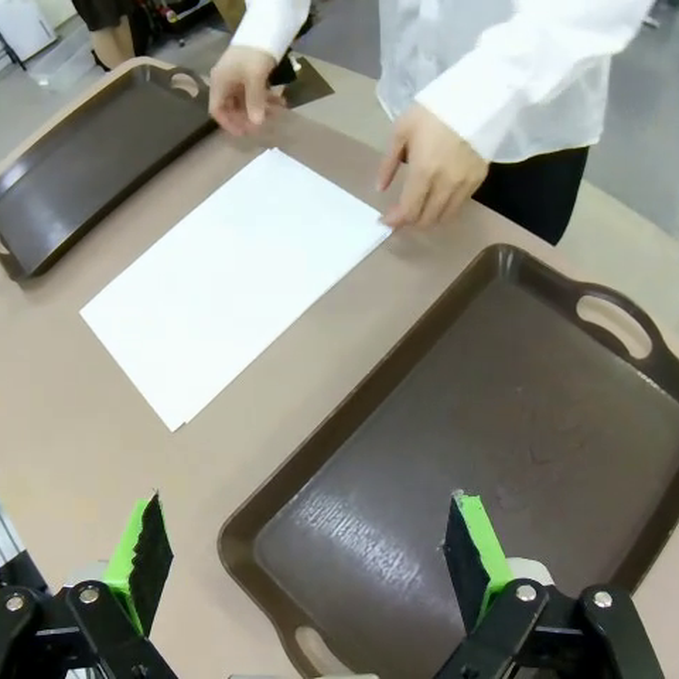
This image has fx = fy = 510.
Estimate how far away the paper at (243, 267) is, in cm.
57.2
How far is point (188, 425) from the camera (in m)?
0.47
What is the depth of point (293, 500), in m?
0.42
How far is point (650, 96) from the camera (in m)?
1.66
